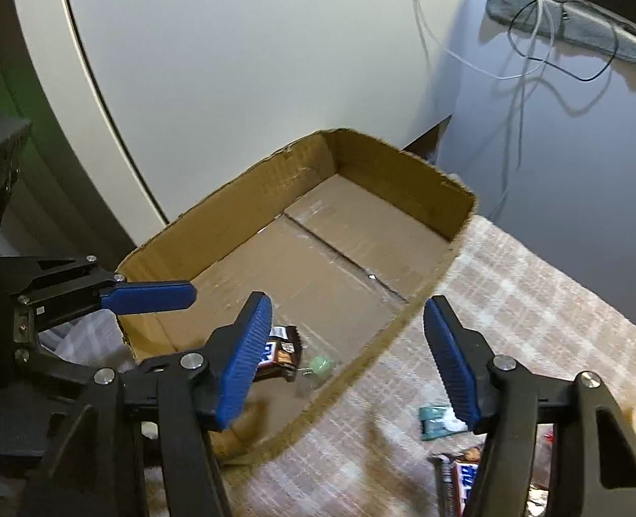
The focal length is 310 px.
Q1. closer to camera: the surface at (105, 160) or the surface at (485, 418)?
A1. the surface at (485, 418)

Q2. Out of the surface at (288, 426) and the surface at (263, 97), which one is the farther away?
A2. the surface at (263, 97)

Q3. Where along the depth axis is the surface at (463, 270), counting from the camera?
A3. 252 millimeters

